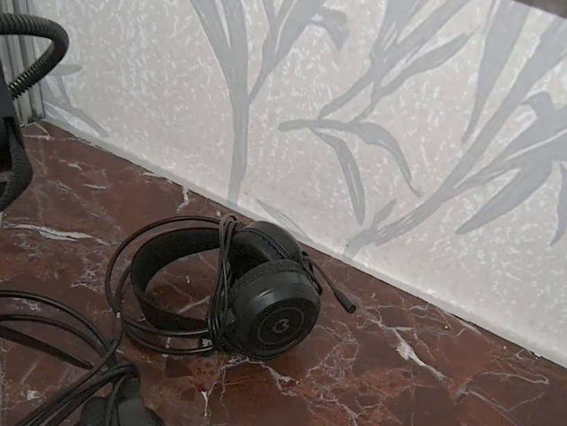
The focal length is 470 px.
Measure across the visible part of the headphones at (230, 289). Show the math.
Physical size ≈ 15.0 cm
Endpoints: (226, 350), (235, 219)
Apparent size = √((235 - 226)² + (350 - 219)²) = 131 px
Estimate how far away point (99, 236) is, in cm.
60.1
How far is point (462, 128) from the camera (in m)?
0.560
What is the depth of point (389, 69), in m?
0.561
